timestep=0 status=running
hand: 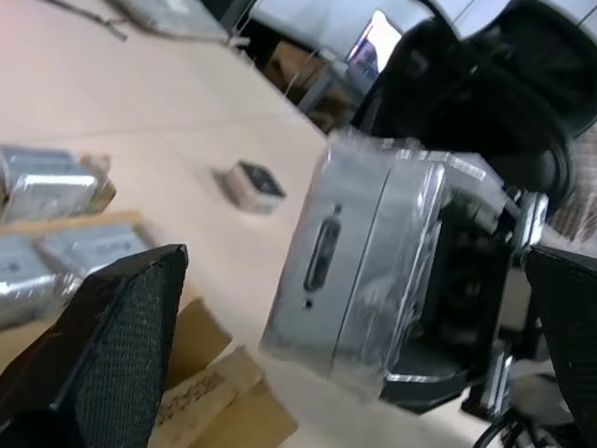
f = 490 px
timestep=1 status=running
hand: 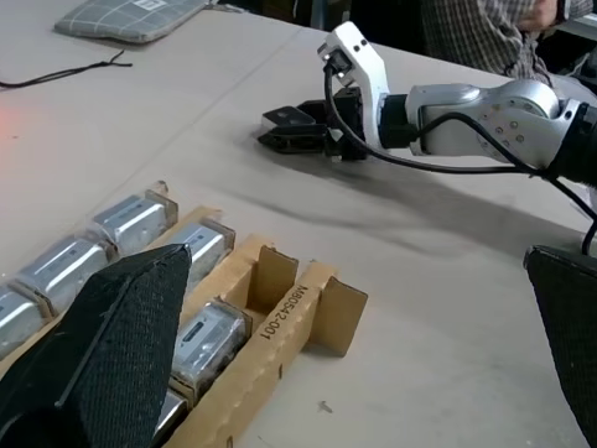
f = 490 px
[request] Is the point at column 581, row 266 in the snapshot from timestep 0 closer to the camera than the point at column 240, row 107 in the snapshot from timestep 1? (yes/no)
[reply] yes
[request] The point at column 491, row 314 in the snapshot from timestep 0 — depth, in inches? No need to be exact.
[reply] 5 in
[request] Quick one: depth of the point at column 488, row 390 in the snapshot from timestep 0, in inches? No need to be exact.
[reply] 5 in
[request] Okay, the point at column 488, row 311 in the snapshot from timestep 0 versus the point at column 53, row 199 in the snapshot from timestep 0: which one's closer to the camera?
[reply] the point at column 488, row 311 in the snapshot from timestep 0
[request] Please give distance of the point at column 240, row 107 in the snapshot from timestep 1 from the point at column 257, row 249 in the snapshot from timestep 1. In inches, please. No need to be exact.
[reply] 10 in
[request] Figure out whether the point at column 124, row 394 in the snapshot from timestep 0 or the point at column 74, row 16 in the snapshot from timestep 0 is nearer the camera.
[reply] the point at column 124, row 394 in the snapshot from timestep 0
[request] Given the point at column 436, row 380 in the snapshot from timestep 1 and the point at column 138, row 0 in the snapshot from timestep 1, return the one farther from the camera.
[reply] the point at column 138, row 0 in the snapshot from timestep 1
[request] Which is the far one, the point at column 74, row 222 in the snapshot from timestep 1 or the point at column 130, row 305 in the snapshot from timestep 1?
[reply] the point at column 74, row 222 in the snapshot from timestep 1
